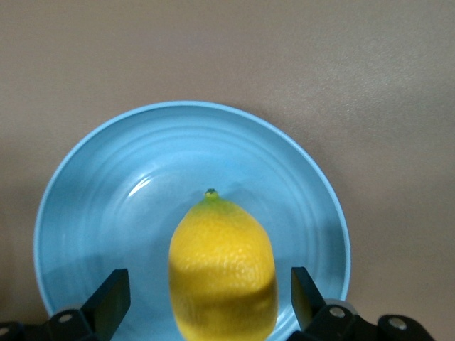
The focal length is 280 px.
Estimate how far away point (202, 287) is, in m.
0.127
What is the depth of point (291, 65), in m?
0.176
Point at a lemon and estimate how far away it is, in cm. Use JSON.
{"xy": [223, 289], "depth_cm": 12.5}
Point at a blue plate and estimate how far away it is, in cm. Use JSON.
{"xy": [117, 197], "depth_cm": 18.1}
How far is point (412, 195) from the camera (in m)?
0.180
